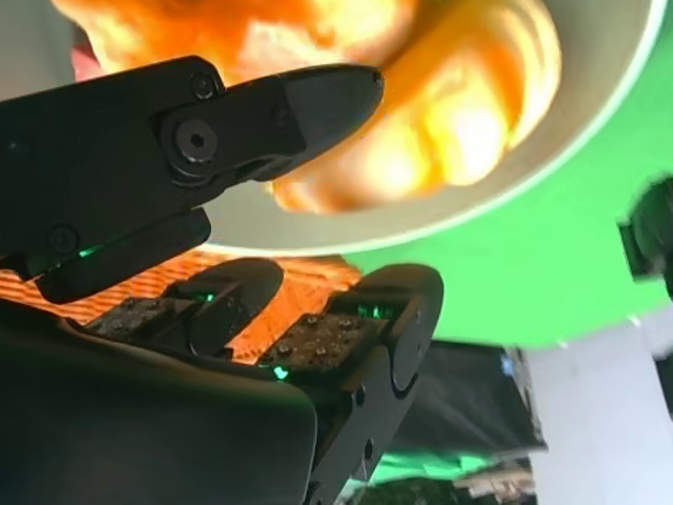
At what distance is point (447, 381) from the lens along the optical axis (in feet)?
3.399

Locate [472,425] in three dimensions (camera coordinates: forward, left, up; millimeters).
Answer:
(1031, -254, -324)

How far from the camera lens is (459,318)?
2.067ft

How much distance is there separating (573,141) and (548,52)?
0.115ft

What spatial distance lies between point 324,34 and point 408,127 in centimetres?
3.4

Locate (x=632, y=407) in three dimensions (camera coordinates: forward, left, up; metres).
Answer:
(2.086, -1.113, -0.583)

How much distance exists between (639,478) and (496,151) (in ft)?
7.668

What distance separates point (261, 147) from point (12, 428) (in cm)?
5.6

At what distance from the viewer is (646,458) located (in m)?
2.025

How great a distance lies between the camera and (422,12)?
16.4 cm

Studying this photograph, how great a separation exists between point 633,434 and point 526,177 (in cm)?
225.4

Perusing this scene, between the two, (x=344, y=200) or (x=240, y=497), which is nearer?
(x=240, y=497)

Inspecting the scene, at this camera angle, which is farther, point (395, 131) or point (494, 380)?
point (494, 380)

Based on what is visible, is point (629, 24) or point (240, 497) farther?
point (629, 24)

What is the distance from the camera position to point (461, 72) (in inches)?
5.91

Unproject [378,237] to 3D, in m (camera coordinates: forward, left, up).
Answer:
(0.262, -0.020, 0.007)

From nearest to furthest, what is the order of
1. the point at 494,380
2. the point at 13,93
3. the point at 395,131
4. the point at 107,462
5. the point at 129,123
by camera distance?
the point at 107,462, the point at 129,123, the point at 395,131, the point at 13,93, the point at 494,380

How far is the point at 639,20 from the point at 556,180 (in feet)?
0.818

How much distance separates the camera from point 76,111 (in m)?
0.072

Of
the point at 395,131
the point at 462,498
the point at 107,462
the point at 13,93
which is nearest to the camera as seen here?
the point at 107,462

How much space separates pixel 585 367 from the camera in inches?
90.17

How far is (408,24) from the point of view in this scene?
0.161 m

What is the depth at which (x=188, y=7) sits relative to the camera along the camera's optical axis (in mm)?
151
